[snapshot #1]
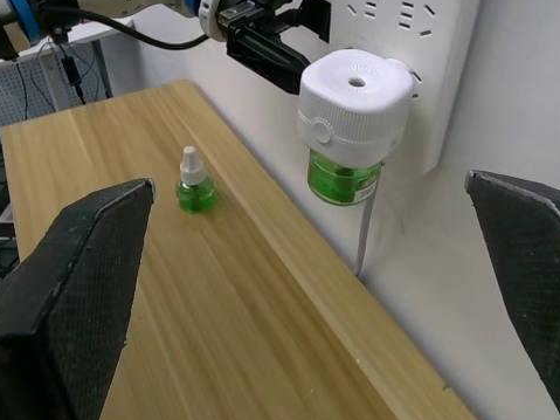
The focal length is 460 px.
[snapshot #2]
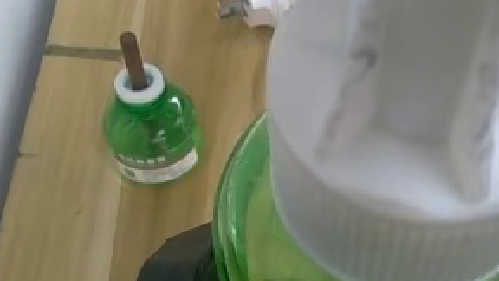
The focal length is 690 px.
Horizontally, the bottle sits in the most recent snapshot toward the left.
